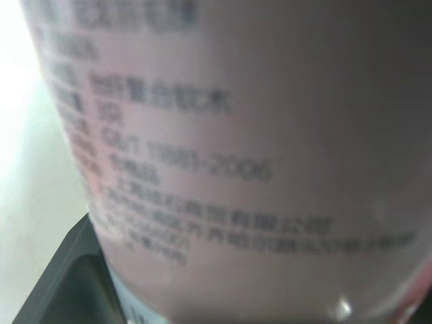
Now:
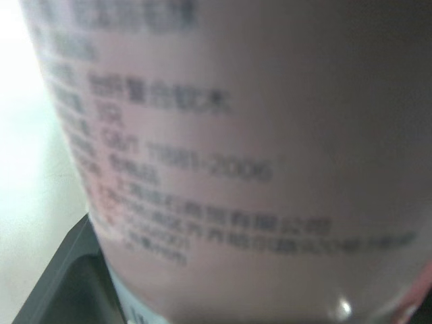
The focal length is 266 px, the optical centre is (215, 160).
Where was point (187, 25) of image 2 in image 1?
moved
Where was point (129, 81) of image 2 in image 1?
moved
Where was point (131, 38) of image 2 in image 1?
moved
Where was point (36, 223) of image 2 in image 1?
[34, 160]
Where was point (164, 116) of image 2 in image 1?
moved
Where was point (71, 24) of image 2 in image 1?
moved
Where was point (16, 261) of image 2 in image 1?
[18, 199]
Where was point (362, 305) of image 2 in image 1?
on the gripper
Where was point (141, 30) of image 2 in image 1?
moved
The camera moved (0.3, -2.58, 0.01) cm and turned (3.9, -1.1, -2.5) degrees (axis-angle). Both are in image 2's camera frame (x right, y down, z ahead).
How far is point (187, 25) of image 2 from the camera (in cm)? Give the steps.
Match in image 1: it moved, so can't triangulate
Depth ~ 3.6 cm
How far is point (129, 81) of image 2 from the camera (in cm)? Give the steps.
Match in image 1: it moved, so can't triangulate
Depth ~ 4.3 cm
